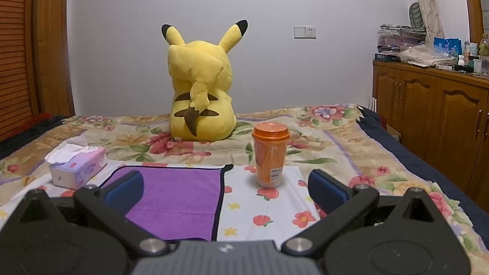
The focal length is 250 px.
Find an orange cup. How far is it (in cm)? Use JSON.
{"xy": [271, 136], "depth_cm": 49.4}
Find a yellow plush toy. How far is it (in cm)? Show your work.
Location: (202, 115)
Endpoints: (205, 41), (211, 141)
Span in the image = sqrt((211 - 205)**2 + (141 - 41)**2) = 100 px
Actual span ~ 35.3 cm
Depth = focal length * actual span / span in the image = 250 * 35.3 / 100 = 88.2 cm
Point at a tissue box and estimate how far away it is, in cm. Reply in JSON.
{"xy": [73, 174], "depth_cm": 48.4}
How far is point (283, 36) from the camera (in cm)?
172.9
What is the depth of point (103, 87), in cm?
188.0
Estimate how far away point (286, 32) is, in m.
1.721
